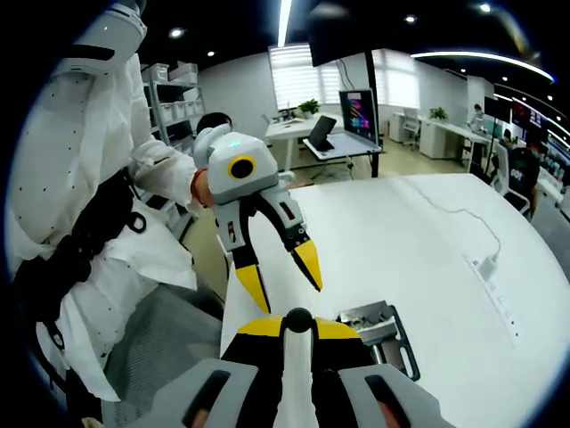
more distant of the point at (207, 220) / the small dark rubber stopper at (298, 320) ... point at (207, 220)
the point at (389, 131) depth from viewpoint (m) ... 3.545
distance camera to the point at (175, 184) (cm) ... 26.4
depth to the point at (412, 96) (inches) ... 120.3
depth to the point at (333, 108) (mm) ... 3602
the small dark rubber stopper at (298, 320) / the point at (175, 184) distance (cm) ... 28.2
